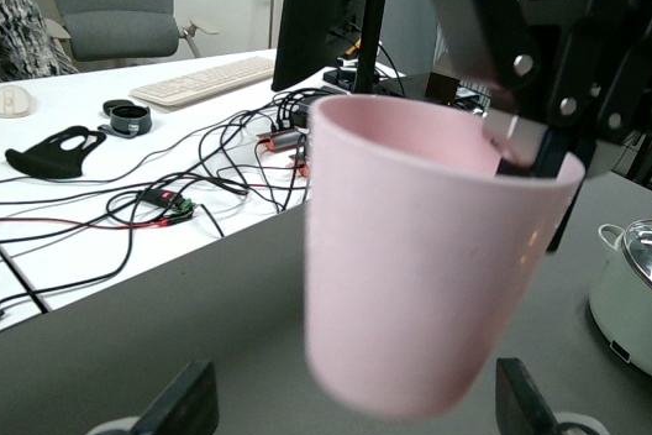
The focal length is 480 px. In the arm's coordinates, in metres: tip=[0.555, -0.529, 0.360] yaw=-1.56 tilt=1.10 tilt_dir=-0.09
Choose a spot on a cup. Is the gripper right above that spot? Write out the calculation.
Cup: pixel (422, 266)
Where the gripper would land: below the picture
Offset right in the picture ≈ 0.013 m
Offset up in the picture ≈ 0.016 m
Picture right, in the arm's axes = (cos(yaw), sin(yaw)) = (cos(-1.56), sin(-1.56)) = (0.011, -1.000)
Picture up, in the arm's axes = (-sin(yaw), cos(yaw)) = (1.000, 0.011)
Move = offset right * picture right + offset up * picture up = 0.013 * (0.011, -1.000) + 0.016 * (1.000, 0.011) = (0.016, -0.013) m
Target = tip + move = (0.555, -0.529) + (0.016, -0.013) = (0.571, -0.542) m
Distance to move = sqrt(0.016^2 + (-0.013)^2) = 0.021 m
Lined up (within 0.02 m)? 0.021 >= 0.02, so no
